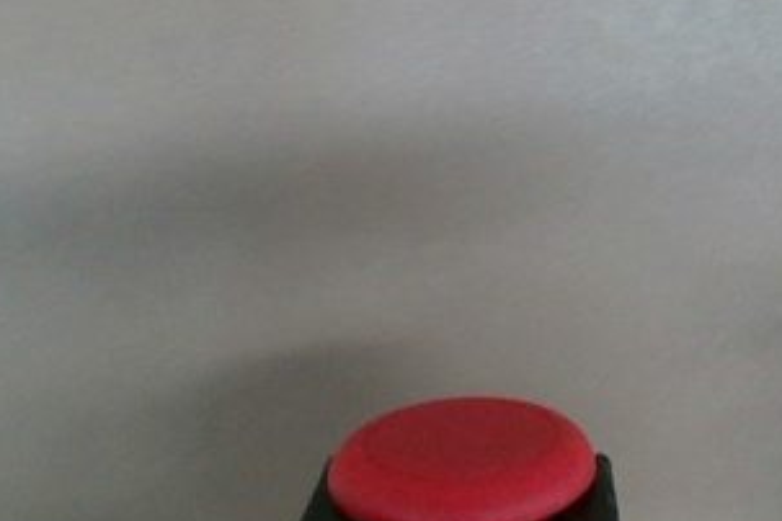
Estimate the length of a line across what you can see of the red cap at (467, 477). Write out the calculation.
Actual size ≈ 3.8 cm
Endpoints: (328, 487), (593, 469)
Size in the image = sqrt((593 - 328)^2 + (487 - 469)^2) = 266 px
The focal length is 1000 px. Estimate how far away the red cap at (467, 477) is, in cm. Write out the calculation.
Depth = focal length * actual size / size in the image = 1000 * 3.8 / 266 = 14.3 cm
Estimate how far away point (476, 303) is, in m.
0.260
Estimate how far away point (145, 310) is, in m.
0.258
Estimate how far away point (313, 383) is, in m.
0.261
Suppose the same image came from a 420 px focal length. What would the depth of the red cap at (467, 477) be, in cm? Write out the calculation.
Depth = focal length * actual size / size in the image = 420 * 3.8 / 266 = 6.0 cm
